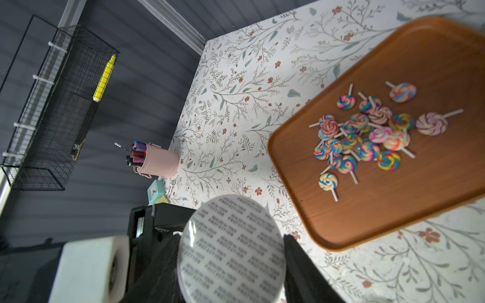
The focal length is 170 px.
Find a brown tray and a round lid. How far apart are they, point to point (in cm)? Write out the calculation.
Brown tray: pixel (432, 55), depth ≈ 23.3 cm
Round lid: pixel (231, 262), depth ≈ 7.0 cm
Difference across the image ≈ 31.8 cm
Depth difference = 23.3 - 7.0 = 16.3 cm
Straight-line distance = sqrt(difference across the image^2 + depth difference^2) = sqrt(31.8^2 + 16.3^2) = 35.7 cm
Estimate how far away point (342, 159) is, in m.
0.270
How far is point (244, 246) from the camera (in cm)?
7.3
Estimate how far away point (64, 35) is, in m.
0.452
